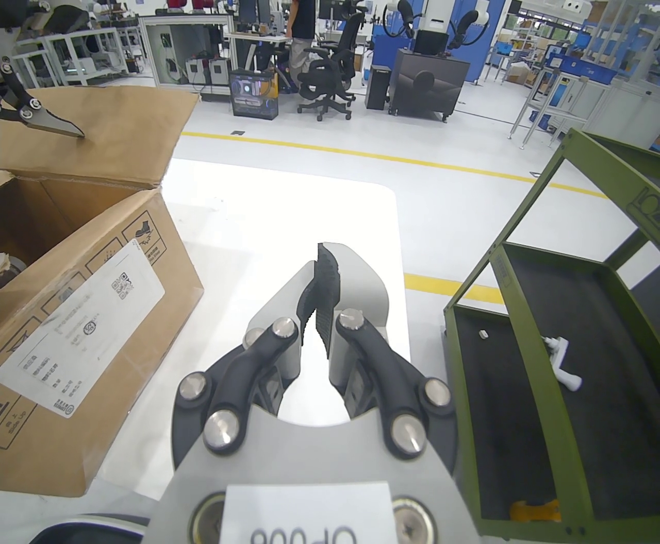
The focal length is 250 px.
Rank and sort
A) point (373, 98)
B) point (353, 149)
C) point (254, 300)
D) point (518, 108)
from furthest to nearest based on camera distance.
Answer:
point (518, 108), point (373, 98), point (353, 149), point (254, 300)

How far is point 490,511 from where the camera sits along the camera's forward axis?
534 millimetres

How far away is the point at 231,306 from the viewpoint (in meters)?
0.33

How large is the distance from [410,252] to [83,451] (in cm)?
134.9

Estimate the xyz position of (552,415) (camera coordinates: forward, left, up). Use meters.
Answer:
(0.399, -0.405, -0.263)

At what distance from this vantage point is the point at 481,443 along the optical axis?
24.82 inches

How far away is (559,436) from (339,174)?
1.82 metres

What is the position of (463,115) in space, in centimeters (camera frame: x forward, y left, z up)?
(323.2, -194.0, 205.4)

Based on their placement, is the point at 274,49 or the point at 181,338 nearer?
the point at 181,338

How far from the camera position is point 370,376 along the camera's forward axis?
7.3 cm

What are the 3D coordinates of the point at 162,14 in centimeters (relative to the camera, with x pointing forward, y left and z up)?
(241.7, 171.4, 271.5)

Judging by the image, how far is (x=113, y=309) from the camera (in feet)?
0.68

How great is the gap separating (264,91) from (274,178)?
257.1cm

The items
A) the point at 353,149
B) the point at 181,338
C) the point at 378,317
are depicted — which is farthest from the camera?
the point at 353,149

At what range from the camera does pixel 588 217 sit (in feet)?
5.66

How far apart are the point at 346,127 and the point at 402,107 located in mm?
917

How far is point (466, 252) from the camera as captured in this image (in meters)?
1.37

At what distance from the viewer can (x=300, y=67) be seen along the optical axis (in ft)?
9.44

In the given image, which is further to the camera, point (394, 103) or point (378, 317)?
point (394, 103)

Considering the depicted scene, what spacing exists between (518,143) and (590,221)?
1466 mm

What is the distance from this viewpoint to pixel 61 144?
242mm

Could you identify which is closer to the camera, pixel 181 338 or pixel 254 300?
pixel 181 338

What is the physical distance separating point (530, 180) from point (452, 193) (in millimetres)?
930
